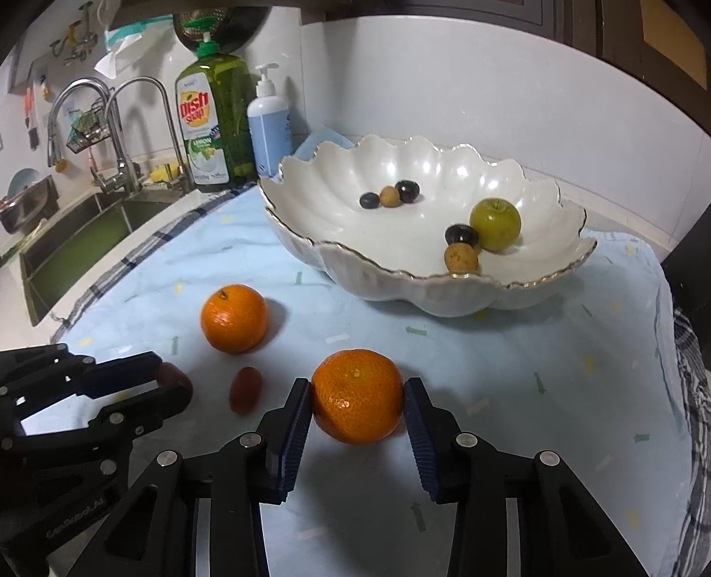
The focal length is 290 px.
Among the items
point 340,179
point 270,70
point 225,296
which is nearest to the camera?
point 225,296

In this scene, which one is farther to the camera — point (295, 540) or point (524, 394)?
point (524, 394)

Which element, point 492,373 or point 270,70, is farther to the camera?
point 270,70

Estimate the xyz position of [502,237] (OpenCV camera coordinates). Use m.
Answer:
(0.124, -0.045, 0.221)

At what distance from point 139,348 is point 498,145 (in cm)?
43.6

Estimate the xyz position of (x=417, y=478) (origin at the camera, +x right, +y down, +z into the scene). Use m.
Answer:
(0.030, 0.091, 0.115)

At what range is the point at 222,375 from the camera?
0.530ft

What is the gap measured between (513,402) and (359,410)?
0.327 ft

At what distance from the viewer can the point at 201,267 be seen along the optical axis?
0.243 m

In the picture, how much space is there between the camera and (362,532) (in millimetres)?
96

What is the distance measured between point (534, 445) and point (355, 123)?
0.417m

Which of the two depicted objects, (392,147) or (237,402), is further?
(392,147)

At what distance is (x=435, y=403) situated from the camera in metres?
0.146

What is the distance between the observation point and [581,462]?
4.10 inches

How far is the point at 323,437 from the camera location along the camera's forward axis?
0.134m

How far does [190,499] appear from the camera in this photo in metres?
0.056

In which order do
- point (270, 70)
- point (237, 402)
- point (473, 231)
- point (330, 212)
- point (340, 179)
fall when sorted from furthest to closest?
point (270, 70)
point (340, 179)
point (330, 212)
point (473, 231)
point (237, 402)

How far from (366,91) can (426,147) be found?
0.384ft

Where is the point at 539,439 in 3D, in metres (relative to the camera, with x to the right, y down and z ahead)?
(0.103, 0.083, 0.121)

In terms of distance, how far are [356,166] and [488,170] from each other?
0.156 metres

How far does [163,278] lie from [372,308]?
201 millimetres

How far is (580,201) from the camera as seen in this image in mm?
281

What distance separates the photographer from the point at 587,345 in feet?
0.544
